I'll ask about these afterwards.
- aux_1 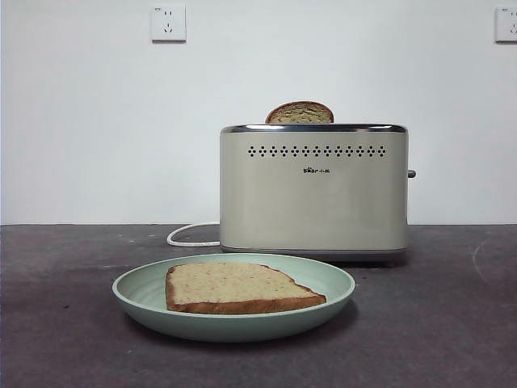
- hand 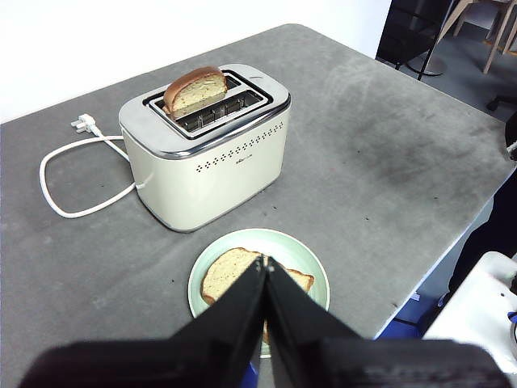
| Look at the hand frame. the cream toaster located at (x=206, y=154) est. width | 11 inches. |
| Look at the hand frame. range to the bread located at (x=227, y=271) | 21 inches. |
